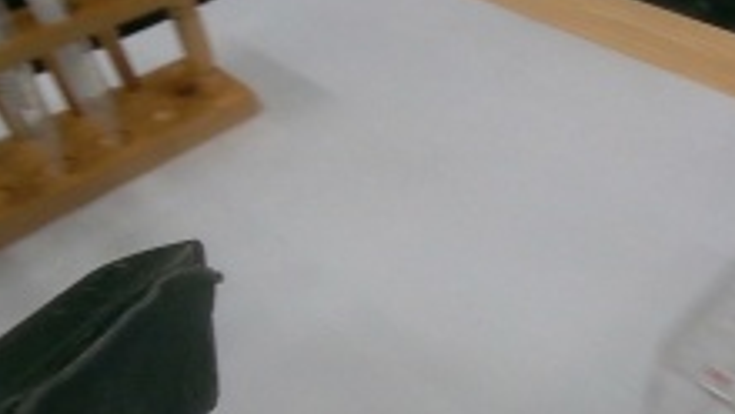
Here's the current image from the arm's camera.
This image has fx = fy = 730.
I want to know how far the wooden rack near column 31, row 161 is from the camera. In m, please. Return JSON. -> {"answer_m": 0.397}
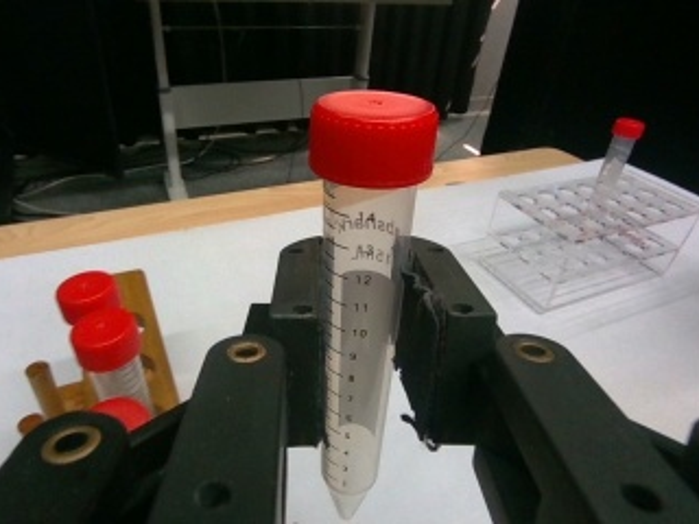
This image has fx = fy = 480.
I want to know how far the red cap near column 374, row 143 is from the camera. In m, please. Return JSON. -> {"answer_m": 0.069}
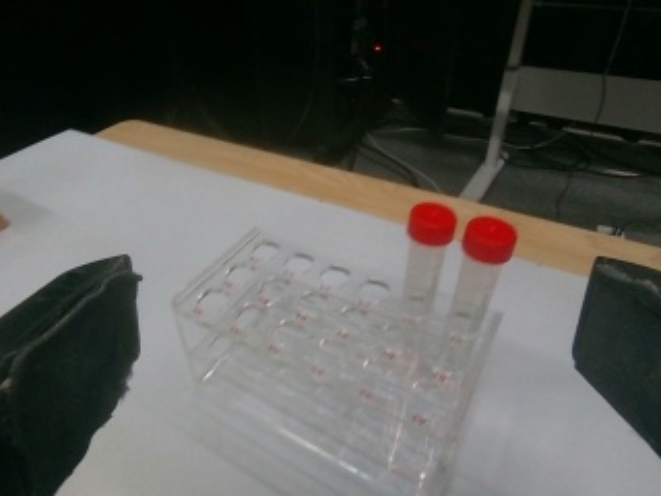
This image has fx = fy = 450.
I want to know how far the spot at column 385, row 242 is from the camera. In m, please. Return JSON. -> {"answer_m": 0.390}
